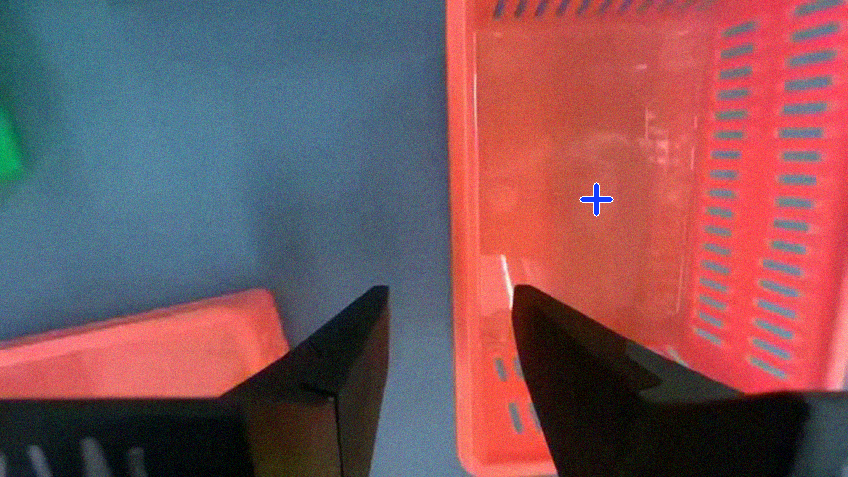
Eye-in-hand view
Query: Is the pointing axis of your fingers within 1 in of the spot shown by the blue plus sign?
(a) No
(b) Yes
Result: a
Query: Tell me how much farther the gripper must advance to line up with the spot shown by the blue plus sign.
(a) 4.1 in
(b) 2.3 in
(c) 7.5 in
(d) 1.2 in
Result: b
